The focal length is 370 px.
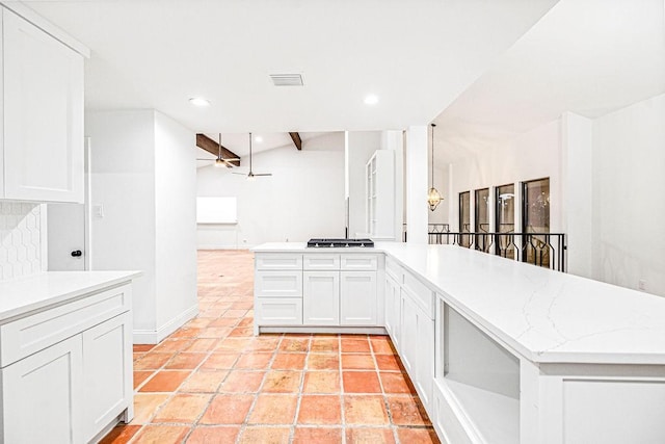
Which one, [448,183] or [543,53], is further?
[448,183]

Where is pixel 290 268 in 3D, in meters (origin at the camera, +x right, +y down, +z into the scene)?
(-0.41, 0.45, 3.57)

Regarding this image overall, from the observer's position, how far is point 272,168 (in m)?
12.0

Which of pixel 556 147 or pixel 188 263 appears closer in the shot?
pixel 188 263

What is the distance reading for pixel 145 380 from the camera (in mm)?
2623

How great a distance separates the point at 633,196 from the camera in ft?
14.5

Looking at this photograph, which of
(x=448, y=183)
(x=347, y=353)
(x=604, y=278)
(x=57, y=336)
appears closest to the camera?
(x=57, y=336)

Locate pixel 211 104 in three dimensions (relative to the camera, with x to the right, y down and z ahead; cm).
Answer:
(-106, -102, 320)

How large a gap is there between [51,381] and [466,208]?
362 inches

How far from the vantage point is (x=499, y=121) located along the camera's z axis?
610 cm

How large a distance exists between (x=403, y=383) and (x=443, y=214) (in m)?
8.58

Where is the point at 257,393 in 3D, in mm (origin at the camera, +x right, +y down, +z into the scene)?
(-495, 1127, 2412)

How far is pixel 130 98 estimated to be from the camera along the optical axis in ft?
9.85

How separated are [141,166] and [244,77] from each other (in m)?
1.43

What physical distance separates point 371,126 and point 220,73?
188cm

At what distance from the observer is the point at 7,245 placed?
1.92 metres

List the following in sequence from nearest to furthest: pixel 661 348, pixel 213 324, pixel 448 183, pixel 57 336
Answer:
pixel 661 348
pixel 57 336
pixel 213 324
pixel 448 183

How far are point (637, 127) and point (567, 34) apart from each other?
166cm

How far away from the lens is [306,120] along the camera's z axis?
3.70m

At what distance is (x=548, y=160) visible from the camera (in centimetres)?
558

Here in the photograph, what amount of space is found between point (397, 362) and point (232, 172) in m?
10.5

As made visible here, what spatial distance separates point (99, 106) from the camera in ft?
10.6

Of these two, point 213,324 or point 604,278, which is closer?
point 213,324
